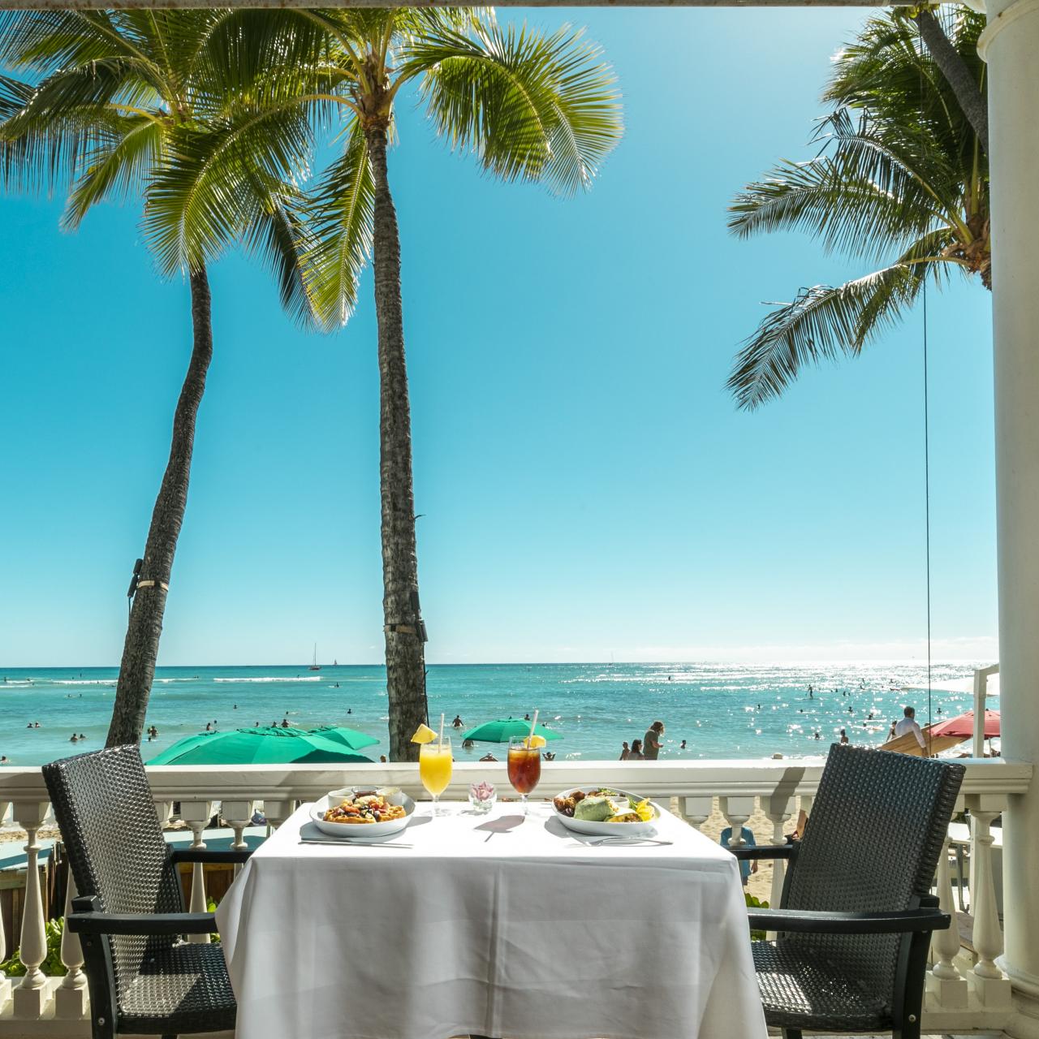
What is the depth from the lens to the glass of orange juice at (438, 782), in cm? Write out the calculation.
Opposite edges: (436, 741), (436, 815)
True size across the view ≈ 16.3 cm
Size in the image = 815 − 741 = 74 px
Focal length ≈ 900 px
Distance from the camera = focal length × true size ÷ size in the image = 900 × 16.3 ÷ 74 = 198.2 cm
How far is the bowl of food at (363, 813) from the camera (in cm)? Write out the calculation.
Opposite edges: (311, 813), (413, 813)
True size across the view ≈ 20.0 cm
Size in the image = 413 − 311 = 102 px
Distance from the camera = focal length × true size ÷ size in the image = 900 × 20.0 ÷ 102 = 176.5 cm
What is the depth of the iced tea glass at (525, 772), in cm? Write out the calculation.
Opposite edges: (528, 734), (522, 802)
True size across the view ≈ 14.9 cm
Size in the image = √((528 − 522)² + (802 − 734)²) = 68 px
Distance from the camera = focal length × true size ÷ size in the image = 900 × 14.9 ÷ 68 = 197.2 cm
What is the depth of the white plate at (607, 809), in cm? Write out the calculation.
Opposite edges: (556, 810), (661, 814)
True size across the view ≈ 19.9 cm
Size in the image = √((661 − 556)² + (814 − 810)²) = 105 px
Distance from the camera = focal length × true size ÷ size in the image = 900 × 19.9 ÷ 105 = 170.6 cm
